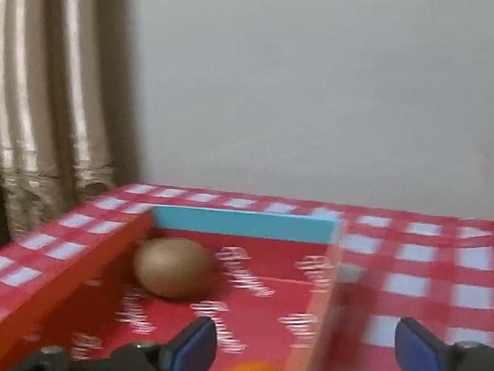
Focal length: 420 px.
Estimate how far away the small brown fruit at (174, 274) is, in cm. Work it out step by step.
Physical span ≈ 4.6 cm
Edges: (174, 238), (174, 300)
Span in the image = 300 - 238 = 62 px
Depth = focal length · physical span / span in the image = 420 · 4.6 / 62 = 31.2 cm
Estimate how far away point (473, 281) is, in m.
0.335
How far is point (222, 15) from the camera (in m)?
0.519
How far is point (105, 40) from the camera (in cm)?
59.6
